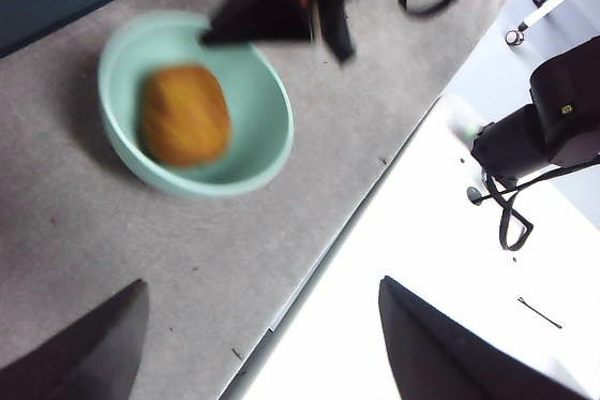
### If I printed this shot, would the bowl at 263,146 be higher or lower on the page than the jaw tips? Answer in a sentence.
The bowl at 263,146 is higher in the shot.

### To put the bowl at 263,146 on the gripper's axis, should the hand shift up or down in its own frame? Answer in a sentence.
The gripper should go down.

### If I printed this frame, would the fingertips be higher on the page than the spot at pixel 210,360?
Yes.

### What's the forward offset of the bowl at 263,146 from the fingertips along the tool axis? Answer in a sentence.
The bowl at 263,146 is 21.9 centimeters ahead.

